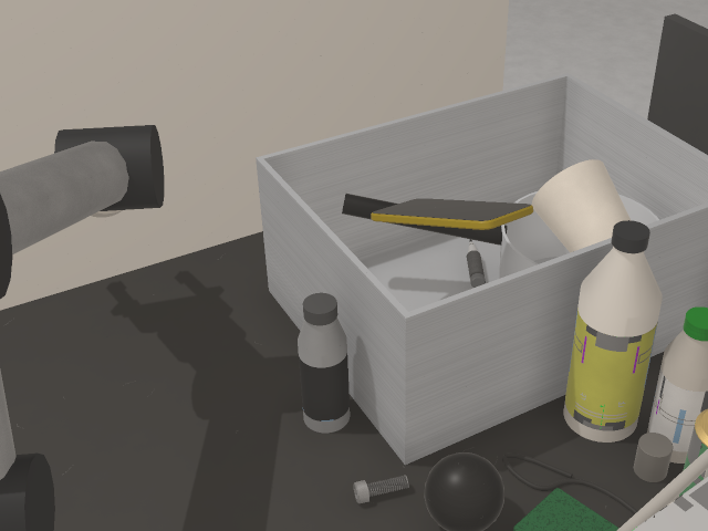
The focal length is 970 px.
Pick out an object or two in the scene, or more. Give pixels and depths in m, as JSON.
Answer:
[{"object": "cup", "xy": [581, 205], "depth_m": 0.925}, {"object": "marker", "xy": [475, 266], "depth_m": 1.088}]

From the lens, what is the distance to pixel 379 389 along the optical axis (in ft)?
2.874

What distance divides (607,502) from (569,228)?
0.261 m

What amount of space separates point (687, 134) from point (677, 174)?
0.389 m

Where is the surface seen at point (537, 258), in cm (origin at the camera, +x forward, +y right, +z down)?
(111.4, 21.1, -0.8)

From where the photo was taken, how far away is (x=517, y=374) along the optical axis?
2.913ft

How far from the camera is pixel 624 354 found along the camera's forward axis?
0.827 metres

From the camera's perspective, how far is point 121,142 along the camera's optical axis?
31.13 inches

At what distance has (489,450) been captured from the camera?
34.91 inches

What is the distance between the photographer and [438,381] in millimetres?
838

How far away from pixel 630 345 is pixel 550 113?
1.360 feet

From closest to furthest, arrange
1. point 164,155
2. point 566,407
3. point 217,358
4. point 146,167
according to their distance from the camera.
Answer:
point 146,167, point 566,407, point 217,358, point 164,155

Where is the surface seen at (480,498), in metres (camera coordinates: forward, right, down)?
(0.773, 0.101, 0.186)

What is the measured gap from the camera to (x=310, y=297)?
85.7 cm

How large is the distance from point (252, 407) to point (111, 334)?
196 mm

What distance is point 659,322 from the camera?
0.959 meters

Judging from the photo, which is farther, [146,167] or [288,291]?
[288,291]

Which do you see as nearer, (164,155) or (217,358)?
(217,358)
